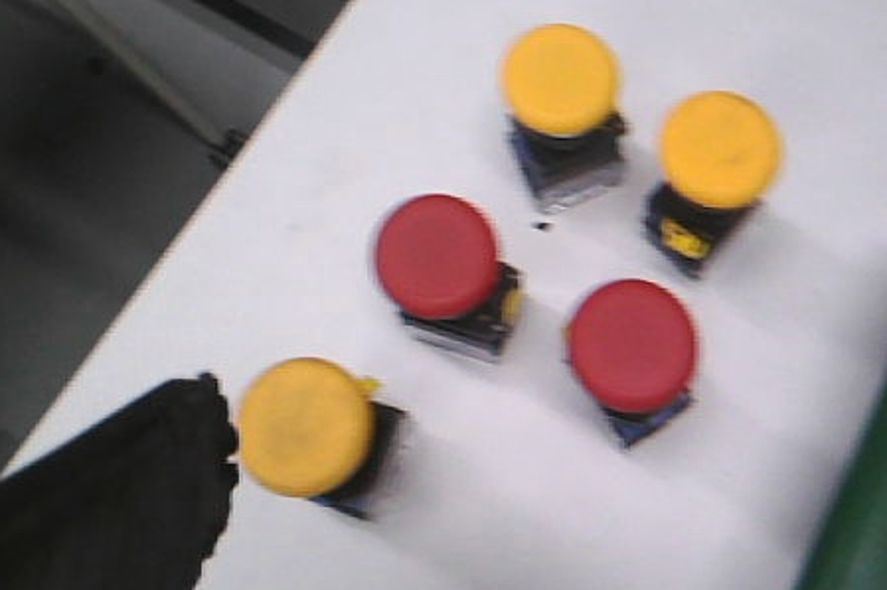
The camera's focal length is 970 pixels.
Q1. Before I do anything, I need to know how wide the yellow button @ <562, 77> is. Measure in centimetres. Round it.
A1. 4 cm

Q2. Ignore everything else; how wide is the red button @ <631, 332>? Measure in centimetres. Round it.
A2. 4 cm

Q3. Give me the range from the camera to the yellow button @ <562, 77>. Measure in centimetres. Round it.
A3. 30 cm

